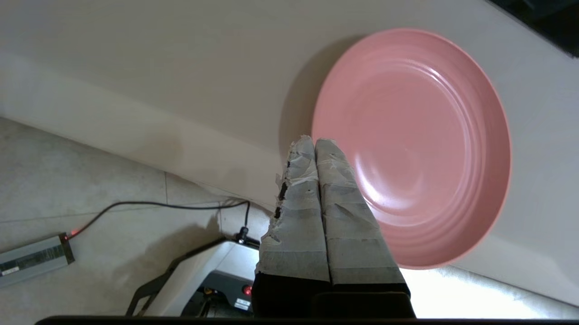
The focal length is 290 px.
shallower of the spot at pixel x=377, y=197 and the spot at pixel x=521, y=224	the spot at pixel x=377, y=197
depth at the spot at pixel x=224, y=170	22.0 centimeters
line length the spot at pixel x=181, y=49 to the spot at pixel x=446, y=148	25.5 centimeters
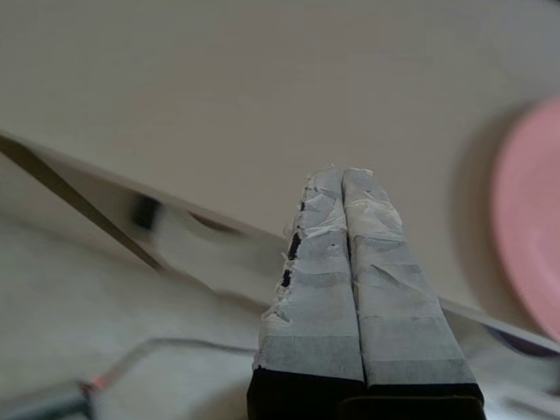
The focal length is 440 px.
shallower of the spot at pixel x=251, y=17 and the spot at pixel x=384, y=252	the spot at pixel x=384, y=252
depth at the spot at pixel x=528, y=47	34.2 centimeters
line length the spot at pixel x=528, y=47 to the spot at pixel x=189, y=346	100.3 centimeters
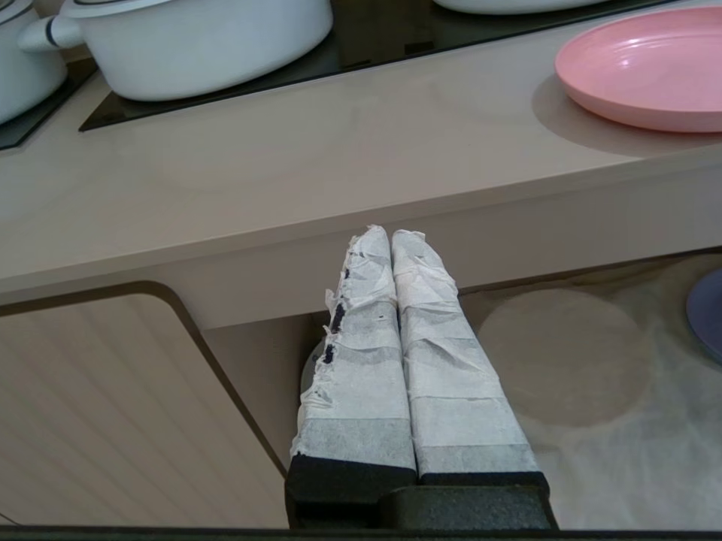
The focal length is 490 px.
shallower of the spot at pixel x=383, y=188 and the spot at pixel x=8, y=197	the spot at pixel x=383, y=188
depth at the spot at pixel x=447, y=346	9.7 centimeters
line length the spot at pixel x=8, y=197 to the spot at pixel x=428, y=415	55.9 centimeters
